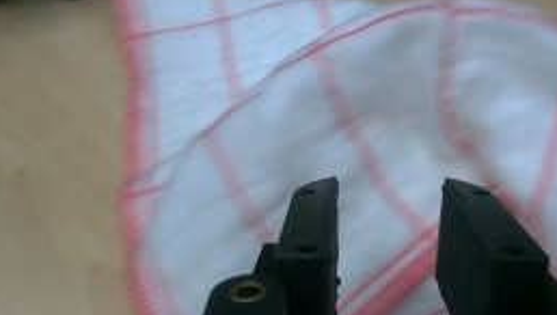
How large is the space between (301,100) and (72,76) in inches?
4.62

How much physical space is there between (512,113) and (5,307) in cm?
18.6

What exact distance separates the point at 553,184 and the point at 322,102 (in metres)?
0.09

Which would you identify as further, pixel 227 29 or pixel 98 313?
pixel 227 29

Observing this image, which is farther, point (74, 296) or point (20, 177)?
point (20, 177)

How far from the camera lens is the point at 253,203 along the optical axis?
174mm

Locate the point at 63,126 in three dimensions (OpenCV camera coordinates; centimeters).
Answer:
(-9.0, -1.3, 21.5)

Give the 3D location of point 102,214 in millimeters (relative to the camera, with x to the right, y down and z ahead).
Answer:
(-64, 22, 183)

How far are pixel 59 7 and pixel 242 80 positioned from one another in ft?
0.39

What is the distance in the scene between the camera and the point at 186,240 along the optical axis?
17.2cm

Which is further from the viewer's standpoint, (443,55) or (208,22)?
(208,22)

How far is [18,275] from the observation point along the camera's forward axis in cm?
17.0

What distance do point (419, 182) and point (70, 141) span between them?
0.14 m

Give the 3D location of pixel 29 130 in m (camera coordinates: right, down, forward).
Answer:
(-0.104, -0.011, 0.215)

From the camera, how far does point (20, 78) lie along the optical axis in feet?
0.78

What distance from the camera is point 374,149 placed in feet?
0.57

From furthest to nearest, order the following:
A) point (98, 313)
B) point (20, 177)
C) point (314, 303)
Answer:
1. point (20, 177)
2. point (98, 313)
3. point (314, 303)

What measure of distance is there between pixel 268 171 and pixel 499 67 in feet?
0.31

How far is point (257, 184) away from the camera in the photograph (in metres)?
0.18

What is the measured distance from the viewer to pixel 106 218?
0.598ft

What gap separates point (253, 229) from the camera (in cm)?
16.9

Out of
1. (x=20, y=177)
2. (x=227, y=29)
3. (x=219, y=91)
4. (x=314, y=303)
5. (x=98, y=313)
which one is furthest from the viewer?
(x=227, y=29)

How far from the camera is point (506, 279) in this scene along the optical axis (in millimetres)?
66
